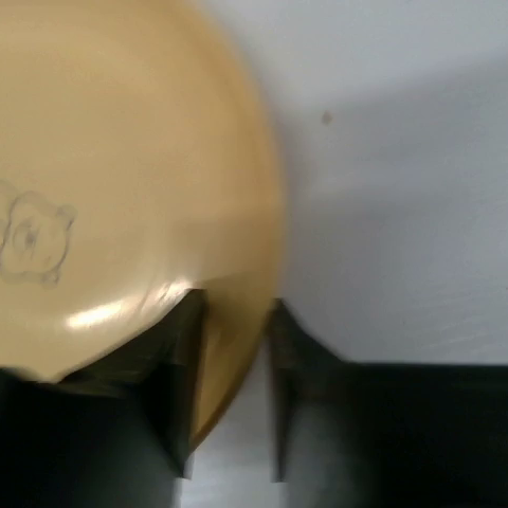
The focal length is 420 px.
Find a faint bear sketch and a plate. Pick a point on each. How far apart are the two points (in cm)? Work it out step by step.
Faint bear sketch: at (22, 243), depth ≈ 15.4 cm
Plate: at (95, 177), depth ≈ 15.0 cm
Offset across the image ≈ 3.8 cm
Depth offset = 15.4 - 15.0 = 0.4 cm
Distance = √(offset across the image² + depth offset²) = √(3.8² + 0.4²) = 3.8 cm
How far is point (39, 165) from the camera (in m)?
0.152
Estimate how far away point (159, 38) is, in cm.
14.7
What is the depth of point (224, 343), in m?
0.149
